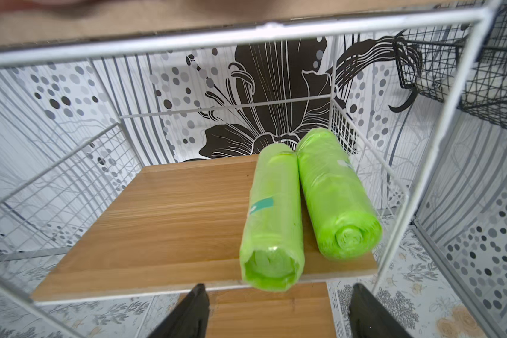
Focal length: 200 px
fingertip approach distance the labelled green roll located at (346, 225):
0.052 m
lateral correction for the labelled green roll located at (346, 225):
Right
